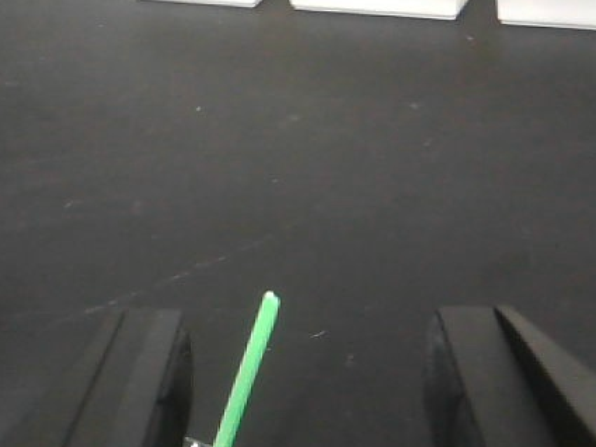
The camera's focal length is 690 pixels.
The range from the camera to pixel column 267, row 81 is 17 inches.
Pixel column 480, row 118 appears at a camera distance of 15 inches.
From where the picture was taken, pixel column 293, row 140 is about 15 inches away.
Pixel column 417, row 136 lies at roughly 15 inches from the camera.
Of pixel column 262, row 192 and pixel column 309, row 324, the more distant from the viewpoint is pixel column 262, row 192.
